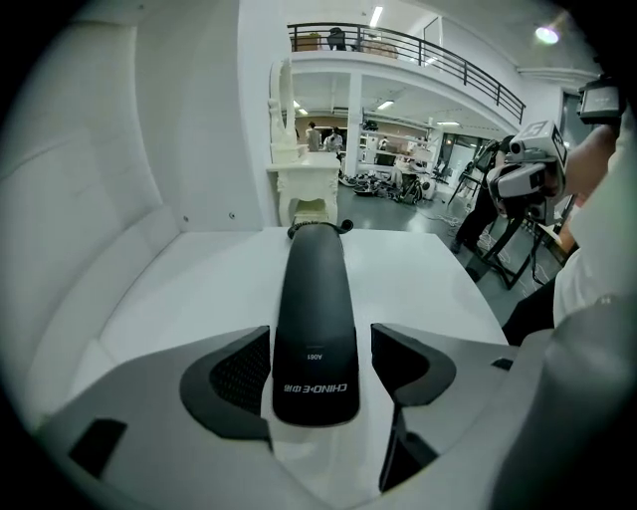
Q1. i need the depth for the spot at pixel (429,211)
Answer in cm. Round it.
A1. 209 cm

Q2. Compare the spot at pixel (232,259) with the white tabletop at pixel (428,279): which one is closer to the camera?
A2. the white tabletop at pixel (428,279)

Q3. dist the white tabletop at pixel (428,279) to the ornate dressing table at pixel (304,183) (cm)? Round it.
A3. 87 cm

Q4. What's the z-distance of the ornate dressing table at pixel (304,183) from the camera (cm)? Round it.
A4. 87 cm

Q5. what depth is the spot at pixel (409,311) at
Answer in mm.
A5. 158 mm

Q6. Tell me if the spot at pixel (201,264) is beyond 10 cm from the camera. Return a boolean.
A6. true

